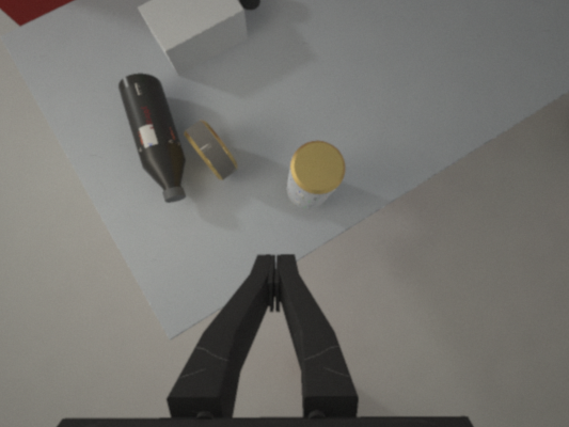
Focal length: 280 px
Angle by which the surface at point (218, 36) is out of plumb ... 0 deg
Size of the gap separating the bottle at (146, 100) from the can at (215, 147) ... 13 millimetres
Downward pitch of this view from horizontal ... 82 deg
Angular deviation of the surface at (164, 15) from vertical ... 90 deg
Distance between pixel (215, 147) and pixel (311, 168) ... 134 millimetres
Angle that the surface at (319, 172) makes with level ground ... 0 deg
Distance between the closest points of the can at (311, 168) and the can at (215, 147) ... 76 millimetres
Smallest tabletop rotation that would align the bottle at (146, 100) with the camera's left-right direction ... 71 deg
